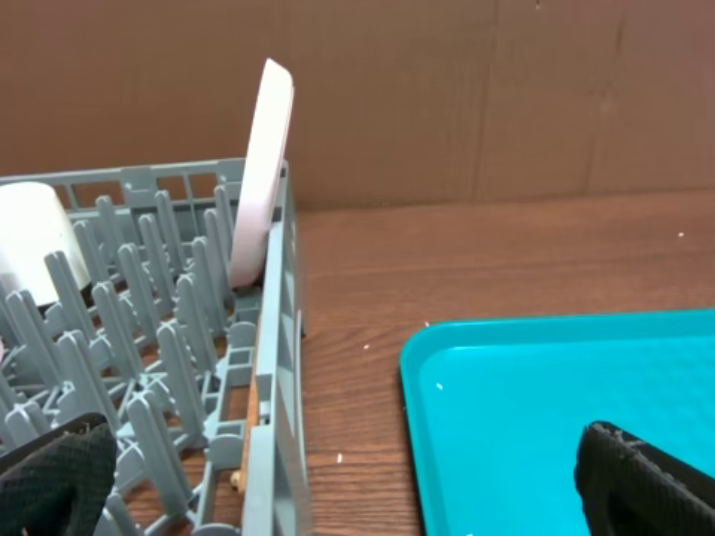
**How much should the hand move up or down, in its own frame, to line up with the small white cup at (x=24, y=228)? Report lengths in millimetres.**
Shift 61 millimetres down.

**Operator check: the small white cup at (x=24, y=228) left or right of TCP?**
I'd say left.

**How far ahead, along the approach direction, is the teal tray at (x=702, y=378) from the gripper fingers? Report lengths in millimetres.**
I'd say 193 millimetres.

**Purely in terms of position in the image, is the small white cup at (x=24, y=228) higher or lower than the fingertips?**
The small white cup at (x=24, y=228) is higher in the image.

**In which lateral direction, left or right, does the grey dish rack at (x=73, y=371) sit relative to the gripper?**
The answer is left.

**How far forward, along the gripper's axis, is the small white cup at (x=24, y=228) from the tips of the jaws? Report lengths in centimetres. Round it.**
27 centimetres ahead.

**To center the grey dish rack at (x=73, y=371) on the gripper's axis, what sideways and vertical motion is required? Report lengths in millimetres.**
It's 147 millimetres to the left and 91 millimetres down.

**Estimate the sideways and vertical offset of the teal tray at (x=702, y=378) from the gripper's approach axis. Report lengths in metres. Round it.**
To center the teal tray at (x=702, y=378) on the tool axis, the gripper moves 0.24 metres to the right and 0.14 metres down.

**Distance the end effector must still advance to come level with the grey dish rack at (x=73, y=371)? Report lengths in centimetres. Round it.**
Approx. 14 centimetres.

